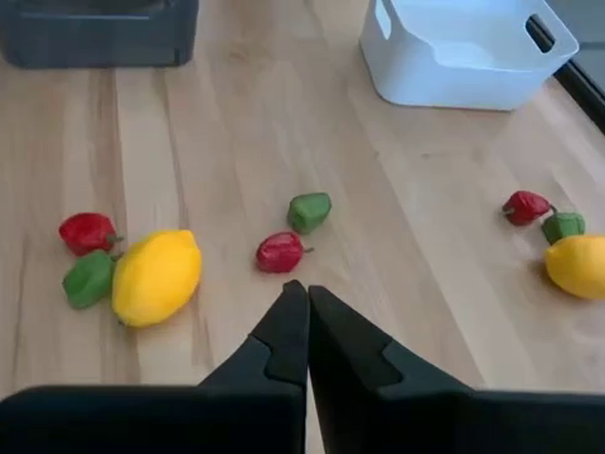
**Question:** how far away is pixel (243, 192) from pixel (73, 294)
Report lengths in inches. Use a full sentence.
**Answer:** As the crow flies, pixel (73, 294) to pixel (243, 192) is 6.0 in.

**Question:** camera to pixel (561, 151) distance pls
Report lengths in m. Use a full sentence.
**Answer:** The camera sees pixel (561, 151) at a depth of 0.466 m.

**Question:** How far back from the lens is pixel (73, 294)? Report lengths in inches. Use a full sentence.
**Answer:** Pixel (73, 294) appears at a camera distance of 9.9 in.

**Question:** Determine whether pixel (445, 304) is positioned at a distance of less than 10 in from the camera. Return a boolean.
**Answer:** False

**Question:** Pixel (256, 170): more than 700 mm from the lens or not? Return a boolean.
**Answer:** False

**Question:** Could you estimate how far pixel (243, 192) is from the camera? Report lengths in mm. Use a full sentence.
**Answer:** The depth of pixel (243, 192) is 344 mm.

